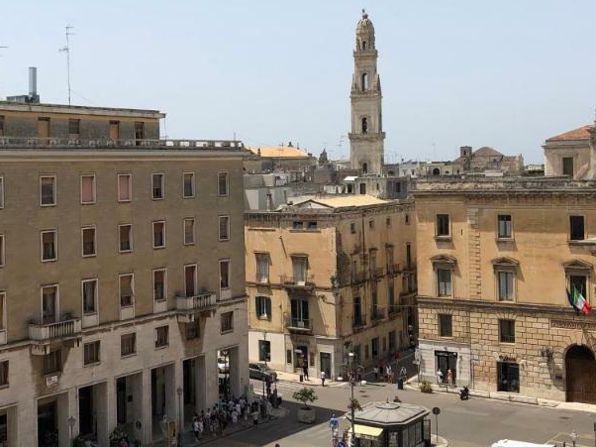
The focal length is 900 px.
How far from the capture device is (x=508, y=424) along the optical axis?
54.3 meters

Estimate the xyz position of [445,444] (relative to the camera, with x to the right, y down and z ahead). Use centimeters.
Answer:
(788, 1196, 5038)

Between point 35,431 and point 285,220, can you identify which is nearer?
point 35,431

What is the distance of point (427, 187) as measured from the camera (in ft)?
211

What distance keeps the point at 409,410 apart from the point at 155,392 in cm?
1783

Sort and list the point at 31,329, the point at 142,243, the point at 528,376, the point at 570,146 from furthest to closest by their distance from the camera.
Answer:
the point at 570,146
the point at 528,376
the point at 142,243
the point at 31,329

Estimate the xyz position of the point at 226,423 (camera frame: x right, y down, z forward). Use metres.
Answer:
(-4.38, 12.03, 54.43)

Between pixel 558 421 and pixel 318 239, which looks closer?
pixel 558 421

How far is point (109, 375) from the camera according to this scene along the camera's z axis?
48.9 meters

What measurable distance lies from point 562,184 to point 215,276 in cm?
2305

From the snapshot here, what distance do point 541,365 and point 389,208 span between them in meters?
19.8

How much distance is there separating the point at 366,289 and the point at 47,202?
3108cm

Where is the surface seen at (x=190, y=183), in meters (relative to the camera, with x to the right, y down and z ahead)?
(-6.77, -2.49, 55.86)

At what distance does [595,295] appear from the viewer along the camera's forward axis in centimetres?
5859

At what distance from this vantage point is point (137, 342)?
50.9 m

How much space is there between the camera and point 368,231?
232 ft

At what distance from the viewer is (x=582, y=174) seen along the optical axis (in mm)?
79972

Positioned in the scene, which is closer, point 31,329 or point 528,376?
point 31,329

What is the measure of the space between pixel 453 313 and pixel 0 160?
111 ft

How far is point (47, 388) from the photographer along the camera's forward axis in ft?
147

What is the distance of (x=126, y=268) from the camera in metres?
50.4

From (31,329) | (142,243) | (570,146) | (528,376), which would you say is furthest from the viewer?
(570,146)

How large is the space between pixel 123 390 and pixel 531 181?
29.7 m
